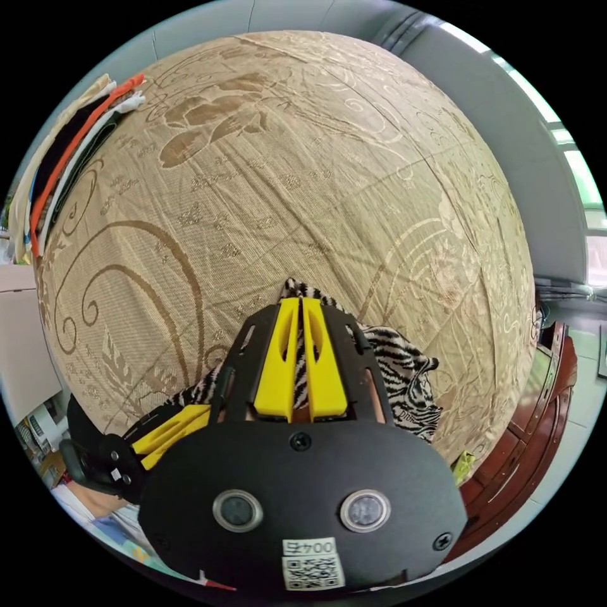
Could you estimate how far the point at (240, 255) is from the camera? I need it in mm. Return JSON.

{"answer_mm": 214}

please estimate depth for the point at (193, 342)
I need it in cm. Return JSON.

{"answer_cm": 20.6}

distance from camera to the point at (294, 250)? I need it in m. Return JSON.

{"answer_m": 0.229}

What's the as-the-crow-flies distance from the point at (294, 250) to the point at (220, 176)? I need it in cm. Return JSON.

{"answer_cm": 15.9}

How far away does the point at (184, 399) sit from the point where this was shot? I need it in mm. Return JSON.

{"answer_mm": 187}

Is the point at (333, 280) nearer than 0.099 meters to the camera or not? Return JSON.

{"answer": false}

